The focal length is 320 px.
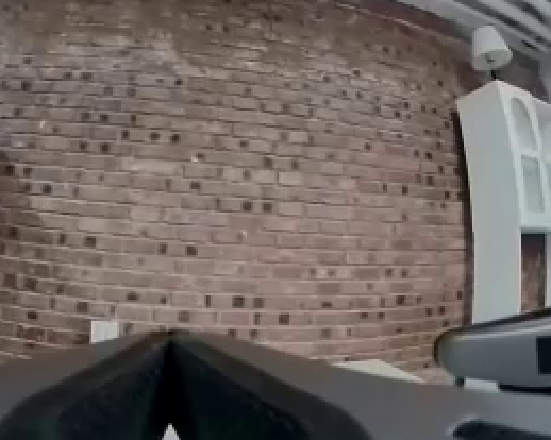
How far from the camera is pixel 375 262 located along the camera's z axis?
138.9 centimetres

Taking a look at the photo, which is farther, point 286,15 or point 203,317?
point 286,15

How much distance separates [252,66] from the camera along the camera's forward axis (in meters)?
1.263

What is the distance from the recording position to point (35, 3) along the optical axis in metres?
0.921

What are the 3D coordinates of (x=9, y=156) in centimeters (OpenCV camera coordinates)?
(-94.0, -21.8, 87.0)

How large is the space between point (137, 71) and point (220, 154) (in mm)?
470

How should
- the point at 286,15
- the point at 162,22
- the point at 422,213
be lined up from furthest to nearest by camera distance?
the point at 422,213, the point at 286,15, the point at 162,22

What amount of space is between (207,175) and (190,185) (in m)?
0.076

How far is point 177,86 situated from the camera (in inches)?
44.71

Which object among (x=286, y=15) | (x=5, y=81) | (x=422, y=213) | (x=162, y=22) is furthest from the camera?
(x=422, y=213)

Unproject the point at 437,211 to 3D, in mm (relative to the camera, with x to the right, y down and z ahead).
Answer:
(764, -28, 1550)

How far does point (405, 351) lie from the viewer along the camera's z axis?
1421 mm

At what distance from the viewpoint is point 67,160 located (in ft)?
3.139

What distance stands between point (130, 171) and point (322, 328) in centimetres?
93.7

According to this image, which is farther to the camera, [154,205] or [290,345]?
[290,345]

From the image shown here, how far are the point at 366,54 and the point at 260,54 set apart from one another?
0.565 meters

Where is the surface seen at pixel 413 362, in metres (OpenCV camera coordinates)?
(0.634, 0.627, 1.437)

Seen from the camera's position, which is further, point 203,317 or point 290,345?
point 290,345

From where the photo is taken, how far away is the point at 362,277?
1.360m

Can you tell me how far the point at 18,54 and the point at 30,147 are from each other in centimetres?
43.4

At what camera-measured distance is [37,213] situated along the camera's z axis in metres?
0.905

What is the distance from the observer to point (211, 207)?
1.148 meters

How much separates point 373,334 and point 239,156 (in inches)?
35.75
